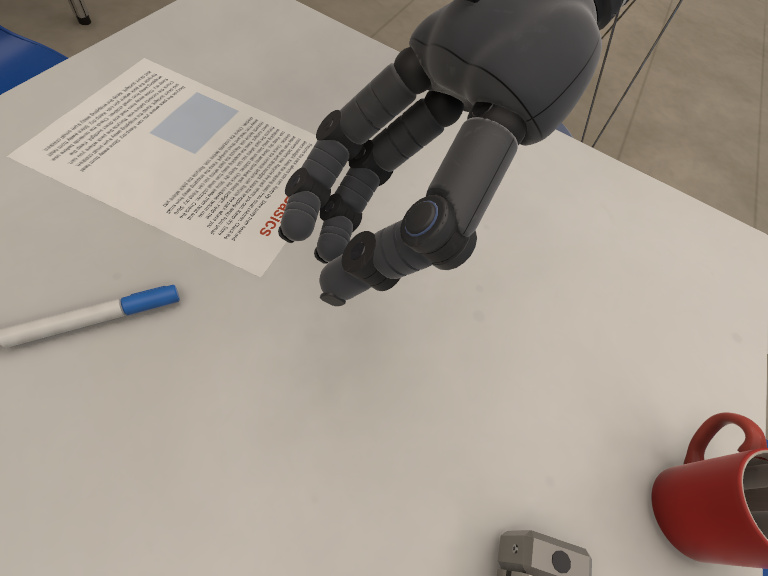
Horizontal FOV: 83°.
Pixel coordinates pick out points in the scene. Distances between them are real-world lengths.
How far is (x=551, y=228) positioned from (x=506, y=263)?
90 millimetres

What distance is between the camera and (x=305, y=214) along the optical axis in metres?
0.264

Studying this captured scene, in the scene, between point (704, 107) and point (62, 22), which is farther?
point (704, 107)

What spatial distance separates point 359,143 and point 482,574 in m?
0.334

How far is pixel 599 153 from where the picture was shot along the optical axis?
0.623 metres

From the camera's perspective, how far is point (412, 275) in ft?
1.519

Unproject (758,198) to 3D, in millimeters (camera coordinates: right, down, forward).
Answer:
(1600, -382, 1847)

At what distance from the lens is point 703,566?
1.208 ft

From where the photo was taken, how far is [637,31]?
241.1cm

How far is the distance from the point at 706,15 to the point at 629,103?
1.335 metres

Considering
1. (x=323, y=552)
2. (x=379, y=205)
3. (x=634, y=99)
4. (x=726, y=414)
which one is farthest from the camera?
(x=634, y=99)

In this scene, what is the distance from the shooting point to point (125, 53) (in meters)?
0.554

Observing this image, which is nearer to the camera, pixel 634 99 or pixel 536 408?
pixel 536 408

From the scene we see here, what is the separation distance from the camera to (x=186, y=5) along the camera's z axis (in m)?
0.626

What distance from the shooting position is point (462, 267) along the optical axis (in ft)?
1.574

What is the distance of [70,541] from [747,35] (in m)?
3.786

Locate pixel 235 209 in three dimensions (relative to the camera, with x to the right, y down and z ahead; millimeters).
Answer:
(-159, -84, 464)

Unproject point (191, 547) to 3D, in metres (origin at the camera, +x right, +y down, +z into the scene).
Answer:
(-0.139, 0.188, 0.313)

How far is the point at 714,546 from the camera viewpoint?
0.330 m

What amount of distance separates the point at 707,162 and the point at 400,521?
7.347ft

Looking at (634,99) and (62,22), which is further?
(634,99)

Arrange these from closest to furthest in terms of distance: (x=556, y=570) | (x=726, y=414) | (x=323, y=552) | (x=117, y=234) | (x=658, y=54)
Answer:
(x=556, y=570)
(x=323, y=552)
(x=726, y=414)
(x=117, y=234)
(x=658, y=54)

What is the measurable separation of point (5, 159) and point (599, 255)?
66.4cm
